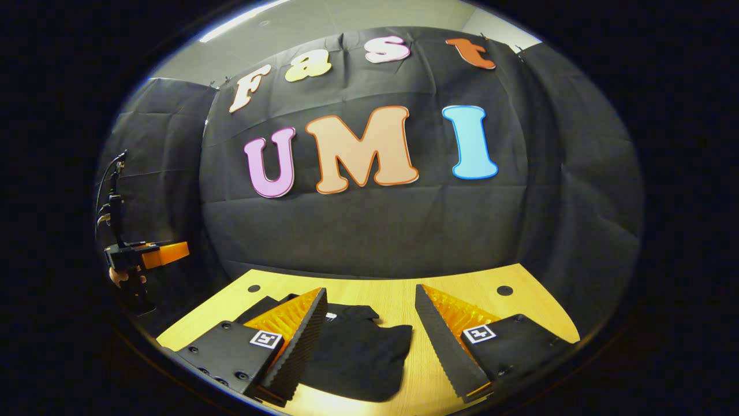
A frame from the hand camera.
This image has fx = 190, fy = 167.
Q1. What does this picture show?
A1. A fisheye view from a gripper shows a folded black garment on a light wooden table, with colourful letters on a black backdrop behind it.

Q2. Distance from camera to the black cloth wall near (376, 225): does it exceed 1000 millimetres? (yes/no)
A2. No

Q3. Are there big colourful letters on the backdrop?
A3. Yes, there are.

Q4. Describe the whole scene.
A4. Two black and orange gripper fingers reach over a light wooden table where a black garment lies. Black cloth hangs around the table, with colourful letters spelling "Fast UMI" on it. Another black device with an orange part is on the left, and the round lens view is surrounded by black.

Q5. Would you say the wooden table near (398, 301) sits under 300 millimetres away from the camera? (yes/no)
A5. No

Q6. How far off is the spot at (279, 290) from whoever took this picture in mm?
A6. About 579 millimetres

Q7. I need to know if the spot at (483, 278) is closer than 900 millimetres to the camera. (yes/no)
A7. Yes

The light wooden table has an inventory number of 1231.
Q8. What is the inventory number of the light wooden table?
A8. The table's inventory number is 1231.

